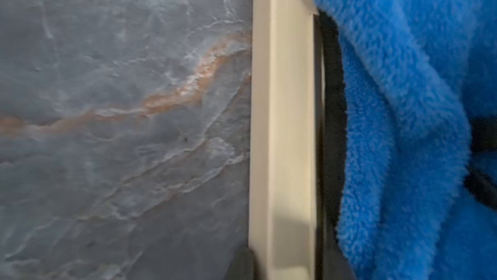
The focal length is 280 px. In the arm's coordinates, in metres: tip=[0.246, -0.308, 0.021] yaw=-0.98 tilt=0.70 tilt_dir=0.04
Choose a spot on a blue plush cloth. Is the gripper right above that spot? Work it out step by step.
Blue plush cloth: at (463, 38)
Going straight down, the gripper lands at: (278, 263)
Error right in the image ≈ 0.048 m
Error up in the image ≈ 0.069 m
Image right, in the arm's axes = (cos(yaw), sin(yaw)) = (cos(-0.98), sin(-0.98)) = (0.557, -0.830)
Image up, in the arm's axes = (-sin(yaw), cos(yaw)) = (0.830, 0.557)
Move = error right × image right + error up × image up = 0.048 × (0.557, -0.830) + 0.069 × (0.830, 0.557) = (0.084, -0.001) m
Target = tip + move = (0.246, -0.308) + (0.084, -0.001) = (0.330, -0.309) m
Length of the move = √(0.084² + (-0.001)²) = 0.084 m
Lined up (within 0.02 m)? 0.084 ≥ 0.02, so no
